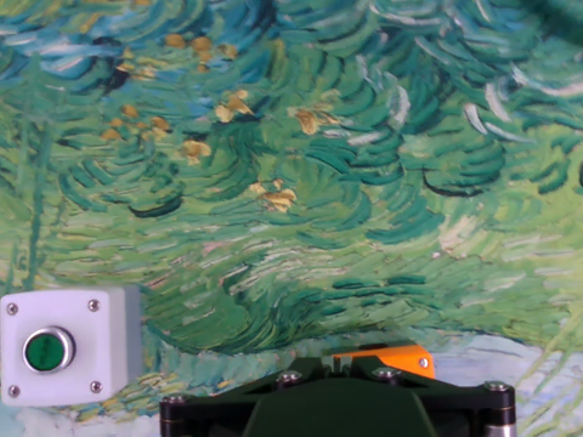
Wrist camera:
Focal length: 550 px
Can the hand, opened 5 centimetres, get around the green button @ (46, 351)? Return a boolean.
true
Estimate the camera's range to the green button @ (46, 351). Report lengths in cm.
34.8 centimetres
